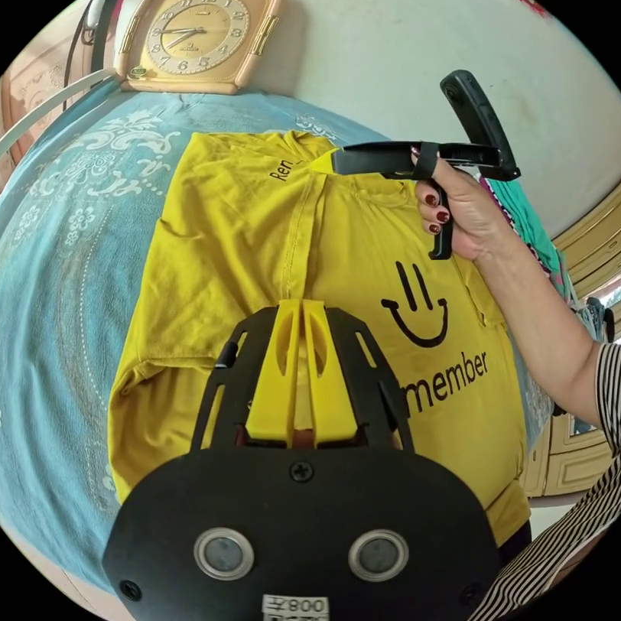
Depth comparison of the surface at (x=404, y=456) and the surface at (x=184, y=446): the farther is the surface at (x=184, y=446).
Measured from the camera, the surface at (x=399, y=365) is 27 cm away.
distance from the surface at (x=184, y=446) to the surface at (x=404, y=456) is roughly 18 cm
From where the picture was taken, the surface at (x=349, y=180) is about 39 cm away.
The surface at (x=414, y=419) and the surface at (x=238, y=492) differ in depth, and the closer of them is the surface at (x=238, y=492).
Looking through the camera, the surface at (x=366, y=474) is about 5 cm away.
